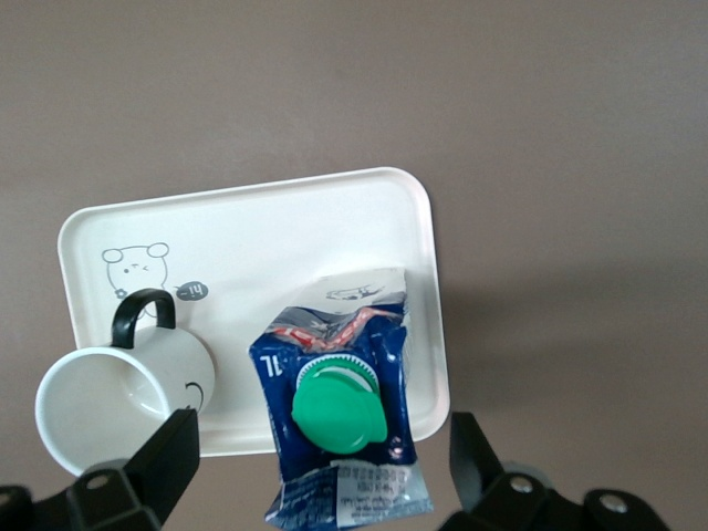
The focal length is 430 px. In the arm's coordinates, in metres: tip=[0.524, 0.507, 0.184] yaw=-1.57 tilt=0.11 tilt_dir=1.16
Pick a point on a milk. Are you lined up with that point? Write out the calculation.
Milk: at (337, 410)
Where the gripper would land: (328, 423)
Error right in the image ≈ 0.007 m
Error up in the image ≈ 0.012 m
Image right, in the arm's axes = (cos(yaw), sin(yaw)) = (cos(-1.57), sin(-1.57)) = (0.001, -1.000)
Image up, in the arm's axes = (-sin(yaw), cos(yaw)) = (1.000, 0.001)
Move = error right · image right + error up · image up = 0.007 · (0.001, -1.000) + 0.012 · (1.000, 0.001) = (0.012, -0.007) m
New position = tip + move = (0.524, 0.507) + (0.012, -0.007) = (0.536, 0.500) m
Distance to move = √(0.012² + (-0.007)²) = 0.014 m
Lined up (within 0.02 m)? 0.014 < 0.02, so yes
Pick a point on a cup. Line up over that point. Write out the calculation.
Cup: at (112, 399)
Where the gripper would land: (328, 423)
Error right in the image ≈ -0.203 m
Error up in the image ≈ -0.057 m (measured in the arm's xy plane; from this camera angle, the point appears above the landing spot)
Image right, in the arm's axes = (cos(yaw), sin(yaw)) = (cos(-1.57), sin(-1.57)) = (0.001, -1.000)
Image up, in the arm's axes = (-sin(yaw), cos(yaw)) = (1.000, 0.001)
Move = error right · image right + error up · image up = -0.203 · (0.001, -1.000) + (-0.057) · (1.000, 0.001) = (-0.057, 0.203) m
New position = tip + move = (0.524, 0.507) + (-0.057, 0.203) = (0.467, 0.710) m
Distance to move = √((-0.057)² + 0.203²) = 0.211 m
Already lined up (within 0.02 m)? 0.211 ≥ 0.02, so no
